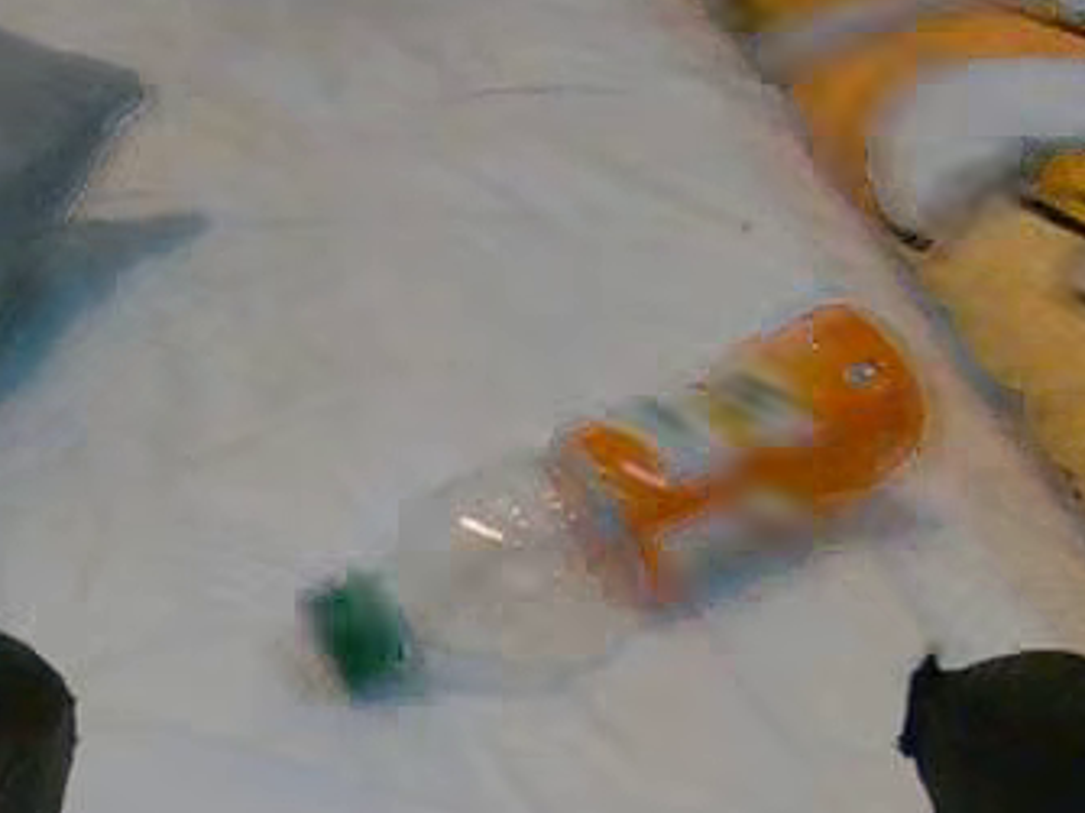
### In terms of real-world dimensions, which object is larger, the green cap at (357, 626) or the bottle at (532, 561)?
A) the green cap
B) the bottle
B) the bottle

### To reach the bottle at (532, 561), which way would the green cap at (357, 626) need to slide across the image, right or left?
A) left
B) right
B) right

